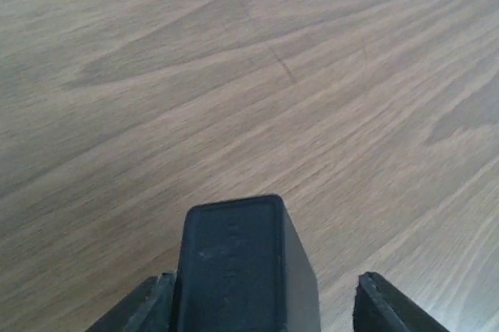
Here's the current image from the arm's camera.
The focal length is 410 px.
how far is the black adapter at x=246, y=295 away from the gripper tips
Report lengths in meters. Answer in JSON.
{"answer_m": 0.015}

